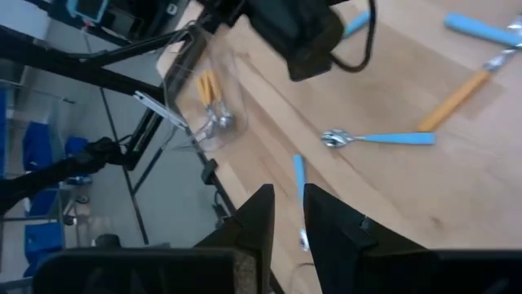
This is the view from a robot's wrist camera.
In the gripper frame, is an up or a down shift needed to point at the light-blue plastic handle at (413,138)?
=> It's down in the gripper's frame.
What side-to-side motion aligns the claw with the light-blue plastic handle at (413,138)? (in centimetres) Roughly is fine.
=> 19 centimetres right or so.
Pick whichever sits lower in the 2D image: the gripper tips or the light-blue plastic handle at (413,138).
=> In the 2D image, the gripper tips appear lower than the light-blue plastic handle at (413,138).
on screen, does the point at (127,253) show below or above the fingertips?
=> In the image, the point at (127,253) is below the fingertips.
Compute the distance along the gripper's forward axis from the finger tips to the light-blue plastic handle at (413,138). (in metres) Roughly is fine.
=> 0.23 metres.
